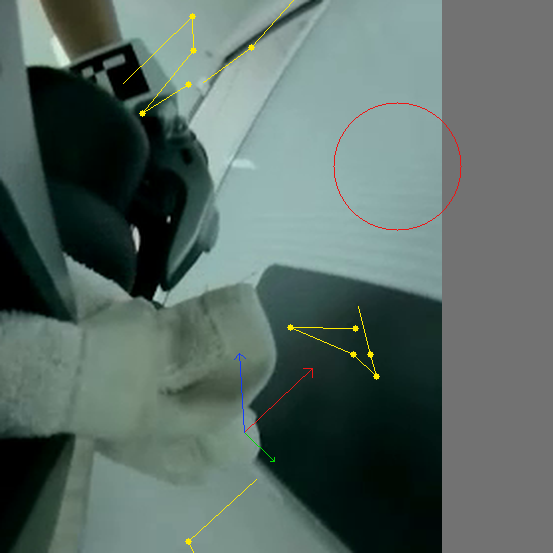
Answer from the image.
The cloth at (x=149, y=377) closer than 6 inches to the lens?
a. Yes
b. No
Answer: a
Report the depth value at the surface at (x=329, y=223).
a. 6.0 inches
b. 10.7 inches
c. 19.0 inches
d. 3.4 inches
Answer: c
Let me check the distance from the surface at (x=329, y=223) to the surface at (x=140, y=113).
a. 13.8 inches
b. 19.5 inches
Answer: a
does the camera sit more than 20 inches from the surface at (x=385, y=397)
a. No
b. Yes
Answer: a
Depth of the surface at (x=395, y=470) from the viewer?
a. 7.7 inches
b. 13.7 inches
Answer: a
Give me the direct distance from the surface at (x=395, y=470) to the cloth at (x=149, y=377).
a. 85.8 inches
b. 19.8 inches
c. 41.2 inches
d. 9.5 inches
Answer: d
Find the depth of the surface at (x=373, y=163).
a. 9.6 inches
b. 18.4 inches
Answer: b
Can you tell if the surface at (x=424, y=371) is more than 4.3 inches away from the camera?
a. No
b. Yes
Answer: b
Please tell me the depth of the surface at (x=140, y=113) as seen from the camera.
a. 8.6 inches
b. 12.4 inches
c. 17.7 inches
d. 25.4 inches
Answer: a
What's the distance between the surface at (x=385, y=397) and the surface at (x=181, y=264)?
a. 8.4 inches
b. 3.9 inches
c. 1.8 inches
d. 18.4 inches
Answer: a
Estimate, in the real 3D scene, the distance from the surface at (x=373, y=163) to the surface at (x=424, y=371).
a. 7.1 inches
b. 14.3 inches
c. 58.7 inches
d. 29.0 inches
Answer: b
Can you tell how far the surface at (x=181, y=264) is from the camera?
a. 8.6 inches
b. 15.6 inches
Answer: a
